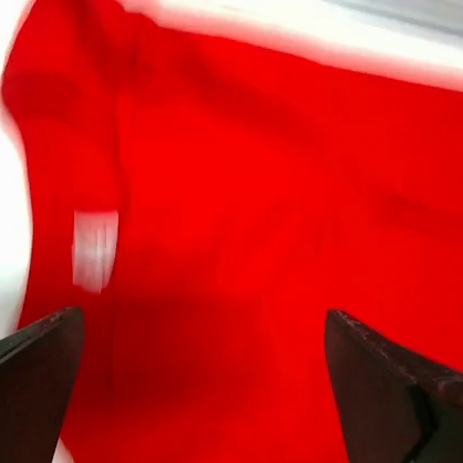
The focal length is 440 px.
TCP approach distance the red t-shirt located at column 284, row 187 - 147 mm
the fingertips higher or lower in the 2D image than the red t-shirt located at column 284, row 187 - lower
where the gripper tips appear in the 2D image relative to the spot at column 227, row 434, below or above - above
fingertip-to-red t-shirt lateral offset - 49 mm to the right
